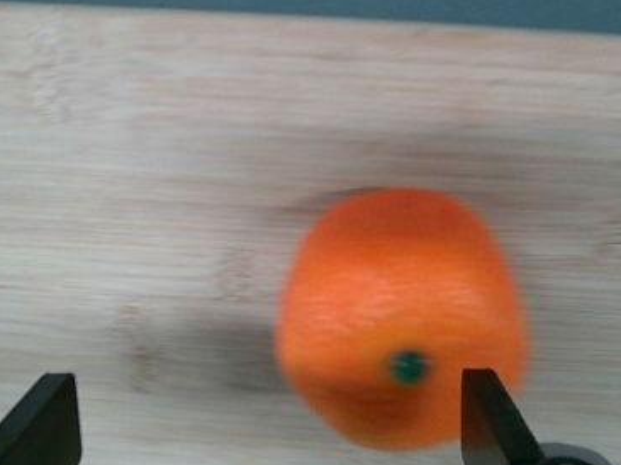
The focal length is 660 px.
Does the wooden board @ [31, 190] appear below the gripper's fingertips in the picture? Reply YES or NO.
NO.
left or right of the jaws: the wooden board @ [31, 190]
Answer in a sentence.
The wooden board lies to the gripper's left.
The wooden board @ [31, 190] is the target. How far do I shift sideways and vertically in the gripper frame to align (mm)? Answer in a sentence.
In gripper coordinates, pointing the fingers straight at the wooden board @ [31, 190] calls for a shift of 79 mm left and 50 mm up.
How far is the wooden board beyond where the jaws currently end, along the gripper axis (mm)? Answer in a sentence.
In the pointing direction, the distance still to close between the jaws and the wooden board is 48 mm.
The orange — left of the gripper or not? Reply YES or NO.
NO
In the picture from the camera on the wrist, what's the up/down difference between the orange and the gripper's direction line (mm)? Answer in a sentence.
For the arm to point straight at the orange, its up/down shift in the gripper's own frame is 30 mm up.
